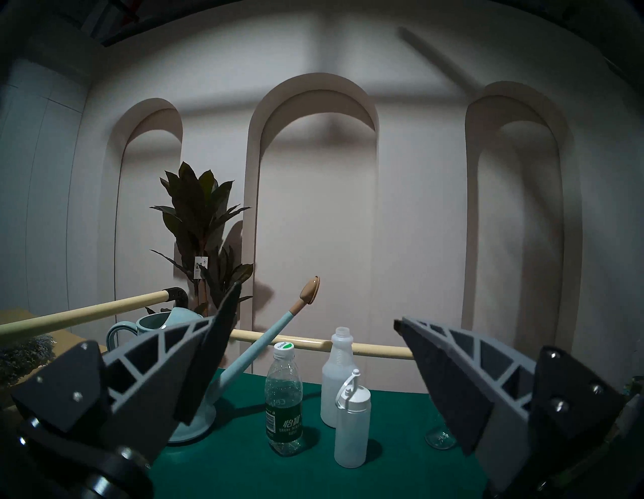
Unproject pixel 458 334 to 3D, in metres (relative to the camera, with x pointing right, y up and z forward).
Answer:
(0.050, -0.031, 0.083)

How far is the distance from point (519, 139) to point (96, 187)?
122.49 inches

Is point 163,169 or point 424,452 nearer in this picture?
point 424,452

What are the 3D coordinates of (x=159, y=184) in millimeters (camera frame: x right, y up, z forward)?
(-1226, 502, 1774)

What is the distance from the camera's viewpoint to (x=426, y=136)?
1.325 m

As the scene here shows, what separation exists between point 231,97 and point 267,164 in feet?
1.627

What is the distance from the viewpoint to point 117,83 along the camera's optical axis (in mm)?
1659

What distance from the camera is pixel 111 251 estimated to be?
1.813m

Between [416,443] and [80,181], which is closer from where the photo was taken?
[416,443]

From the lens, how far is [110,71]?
5.544 feet

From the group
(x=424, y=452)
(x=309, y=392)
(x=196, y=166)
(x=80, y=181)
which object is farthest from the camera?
(x=80, y=181)

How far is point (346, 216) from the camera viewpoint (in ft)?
5.156

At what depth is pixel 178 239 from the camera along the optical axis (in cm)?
128.9

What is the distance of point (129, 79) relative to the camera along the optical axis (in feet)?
5.376

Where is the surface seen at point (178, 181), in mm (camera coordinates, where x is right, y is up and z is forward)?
(-701, 341, 1168)

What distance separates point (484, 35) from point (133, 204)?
2.868 m

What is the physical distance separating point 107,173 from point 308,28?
1865 millimetres

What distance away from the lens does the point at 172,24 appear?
1599 mm

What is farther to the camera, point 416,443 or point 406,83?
point 406,83

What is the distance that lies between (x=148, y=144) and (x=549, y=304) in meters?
3.174

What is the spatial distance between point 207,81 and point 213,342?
6.571 feet

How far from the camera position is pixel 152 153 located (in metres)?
1.792

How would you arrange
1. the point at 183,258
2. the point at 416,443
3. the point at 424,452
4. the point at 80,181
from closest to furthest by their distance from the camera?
the point at 424,452 → the point at 416,443 → the point at 183,258 → the point at 80,181
